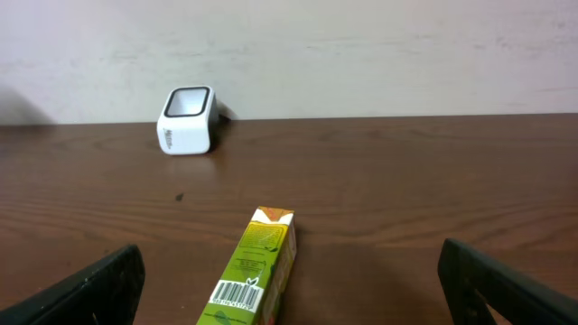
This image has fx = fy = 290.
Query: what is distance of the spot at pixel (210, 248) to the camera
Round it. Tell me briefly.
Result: Somewhere near 32 cm.
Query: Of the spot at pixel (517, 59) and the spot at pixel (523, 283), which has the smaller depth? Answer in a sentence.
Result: That's the spot at pixel (523, 283).
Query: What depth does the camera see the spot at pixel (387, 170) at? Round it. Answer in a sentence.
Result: That's 43 cm.
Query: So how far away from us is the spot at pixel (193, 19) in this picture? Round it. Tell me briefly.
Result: Approximately 53 cm.
